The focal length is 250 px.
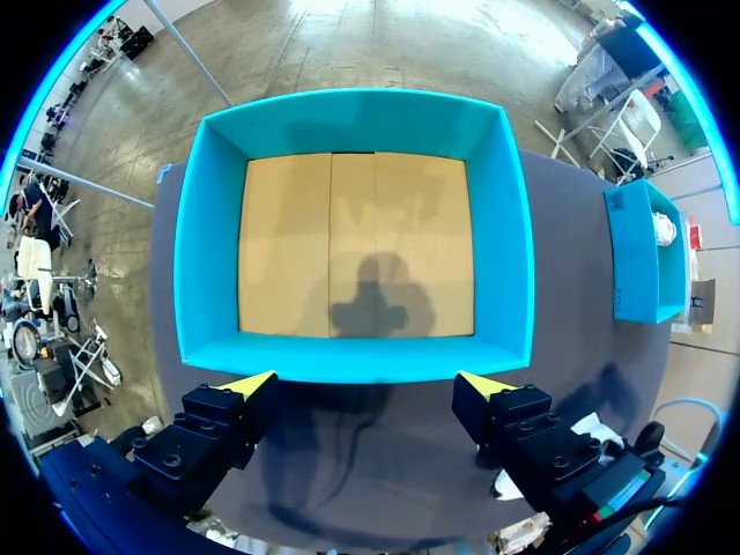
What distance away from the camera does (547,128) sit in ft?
3.765

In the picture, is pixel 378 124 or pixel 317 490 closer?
pixel 378 124

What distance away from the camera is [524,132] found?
1146mm

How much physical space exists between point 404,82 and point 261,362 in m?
1.629

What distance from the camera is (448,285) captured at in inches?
13.40

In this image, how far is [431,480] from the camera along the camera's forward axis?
343mm

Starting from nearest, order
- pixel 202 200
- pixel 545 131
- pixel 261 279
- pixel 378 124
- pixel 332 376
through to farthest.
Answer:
pixel 332 376, pixel 202 200, pixel 378 124, pixel 261 279, pixel 545 131

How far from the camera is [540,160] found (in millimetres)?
347

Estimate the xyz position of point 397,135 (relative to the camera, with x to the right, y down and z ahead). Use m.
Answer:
(0.040, -0.203, 0.292)

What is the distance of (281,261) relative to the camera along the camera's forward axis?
0.339 metres

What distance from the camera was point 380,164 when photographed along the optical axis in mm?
339

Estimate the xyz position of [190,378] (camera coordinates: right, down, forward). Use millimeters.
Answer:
(-330, 178, 341)

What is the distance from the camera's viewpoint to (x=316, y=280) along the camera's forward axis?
13.35 inches

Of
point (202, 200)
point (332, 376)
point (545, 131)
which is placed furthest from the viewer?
point (545, 131)

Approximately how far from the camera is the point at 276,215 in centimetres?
33.8

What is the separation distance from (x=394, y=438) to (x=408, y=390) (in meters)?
0.095

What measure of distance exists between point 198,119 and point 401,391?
79.73 inches

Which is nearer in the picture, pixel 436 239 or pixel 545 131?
pixel 436 239

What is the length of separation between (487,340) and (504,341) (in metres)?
0.049

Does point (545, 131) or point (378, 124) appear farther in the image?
point (545, 131)

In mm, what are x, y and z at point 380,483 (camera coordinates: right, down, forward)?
(24, 375, 343)

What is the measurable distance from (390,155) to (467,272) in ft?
0.697

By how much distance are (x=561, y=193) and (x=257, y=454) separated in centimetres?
77.3
